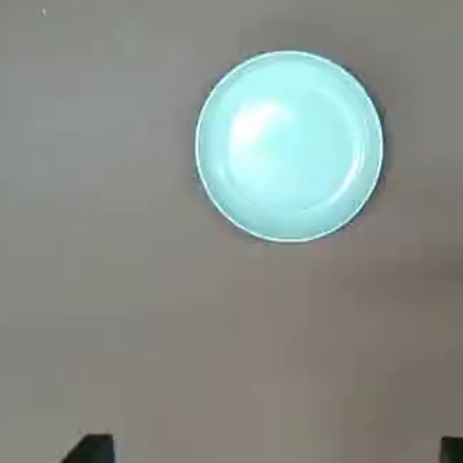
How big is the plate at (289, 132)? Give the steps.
Physical size ≈ 20.0 cm
Edge pixels: (289, 52), (289, 242)
Apparent size = 242 − 52 = 190 px
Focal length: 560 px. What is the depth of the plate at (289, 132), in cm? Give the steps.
Distance = focal length × physical size ÷ apparent size = 560 × 20.0 ÷ 190 = 58.9 cm
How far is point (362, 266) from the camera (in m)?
0.643
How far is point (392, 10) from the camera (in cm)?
58.4
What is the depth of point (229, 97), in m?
0.585
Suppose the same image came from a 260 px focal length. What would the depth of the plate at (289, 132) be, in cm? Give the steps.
Distance = focal length × physical size ÷ apparent size = 260 × 20.0 ÷ 190 = 27.4 cm
